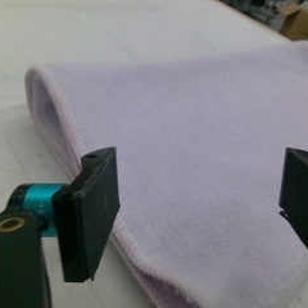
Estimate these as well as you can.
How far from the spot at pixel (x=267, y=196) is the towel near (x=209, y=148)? 52 mm
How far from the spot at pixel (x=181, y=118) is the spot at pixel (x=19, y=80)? 123 mm
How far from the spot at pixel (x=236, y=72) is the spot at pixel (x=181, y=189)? 186 mm
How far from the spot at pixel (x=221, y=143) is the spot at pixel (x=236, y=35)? 307 mm
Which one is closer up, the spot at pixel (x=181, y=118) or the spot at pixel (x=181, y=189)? the spot at pixel (x=181, y=189)
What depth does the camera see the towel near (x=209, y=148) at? 198 mm
